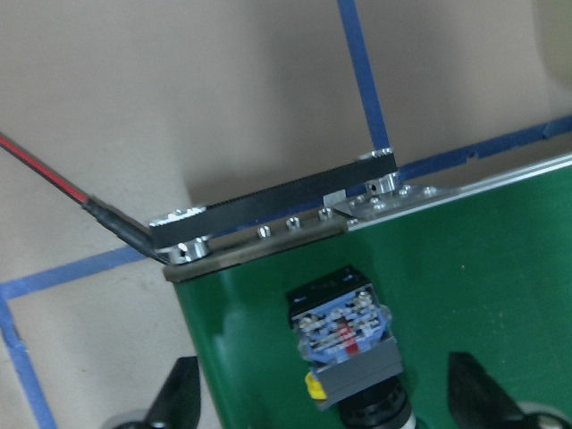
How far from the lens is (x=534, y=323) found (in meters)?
0.20

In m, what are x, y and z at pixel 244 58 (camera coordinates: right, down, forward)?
(-0.025, -0.089, 0.233)

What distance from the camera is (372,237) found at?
7.11 inches

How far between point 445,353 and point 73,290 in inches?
7.95

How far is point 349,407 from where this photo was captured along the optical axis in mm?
179

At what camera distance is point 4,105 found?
0.726 ft

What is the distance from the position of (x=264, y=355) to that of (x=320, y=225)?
6.1 centimetres

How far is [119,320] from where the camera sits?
24.2cm

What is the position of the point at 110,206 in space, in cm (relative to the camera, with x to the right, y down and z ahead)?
(-10.0, -0.6, 23.4)

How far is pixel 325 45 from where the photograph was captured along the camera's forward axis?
0.779 feet

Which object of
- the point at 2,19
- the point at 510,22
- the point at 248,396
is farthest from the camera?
the point at 510,22

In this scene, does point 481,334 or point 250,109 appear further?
point 250,109

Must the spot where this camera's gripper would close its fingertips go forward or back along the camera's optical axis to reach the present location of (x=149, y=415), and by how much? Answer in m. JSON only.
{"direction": "back", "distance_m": 0.048}

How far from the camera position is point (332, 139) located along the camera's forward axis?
0.802ft

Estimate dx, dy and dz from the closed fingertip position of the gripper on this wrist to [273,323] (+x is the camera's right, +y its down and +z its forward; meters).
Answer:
(-0.019, -0.011, 0.019)

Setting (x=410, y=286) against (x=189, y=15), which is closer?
(x=410, y=286)

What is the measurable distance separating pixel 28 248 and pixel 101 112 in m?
0.09

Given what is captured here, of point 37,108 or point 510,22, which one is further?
point 510,22

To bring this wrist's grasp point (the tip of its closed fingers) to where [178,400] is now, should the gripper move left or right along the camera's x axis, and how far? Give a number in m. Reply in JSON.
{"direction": "left", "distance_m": 0.044}

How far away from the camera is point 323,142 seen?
0.800 feet

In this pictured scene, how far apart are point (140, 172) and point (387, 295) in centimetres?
14.9

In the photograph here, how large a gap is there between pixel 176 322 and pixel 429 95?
203 millimetres

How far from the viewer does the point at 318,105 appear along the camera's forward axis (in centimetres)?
24.1

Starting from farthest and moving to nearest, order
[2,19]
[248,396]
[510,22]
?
[510,22] > [2,19] > [248,396]

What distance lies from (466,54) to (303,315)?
188 millimetres

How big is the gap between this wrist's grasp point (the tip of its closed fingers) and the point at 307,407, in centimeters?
3.8

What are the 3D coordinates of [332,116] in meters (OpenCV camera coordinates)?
(0.026, -0.058, 0.243)
